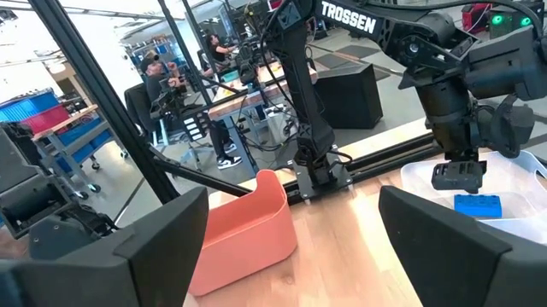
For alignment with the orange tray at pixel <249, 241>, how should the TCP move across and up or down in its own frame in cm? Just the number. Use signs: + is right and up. (-4.9, -25.7)
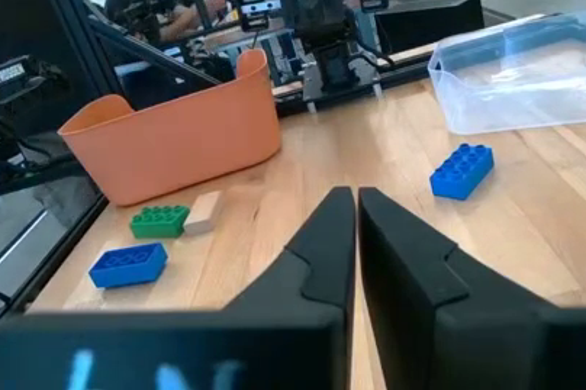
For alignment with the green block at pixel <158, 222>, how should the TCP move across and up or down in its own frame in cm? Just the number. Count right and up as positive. (-17.6, -21.1)
